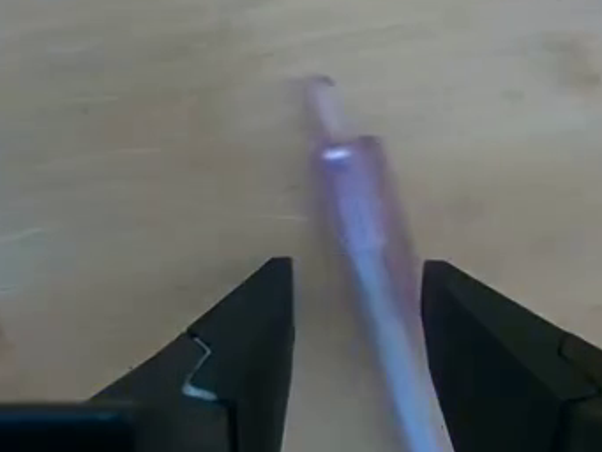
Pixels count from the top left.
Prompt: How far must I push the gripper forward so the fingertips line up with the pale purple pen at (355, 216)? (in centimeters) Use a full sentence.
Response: Looking down the gripper's axis, the fingertips are behind the pale purple pen at (355, 216) by 2.5 centimeters.

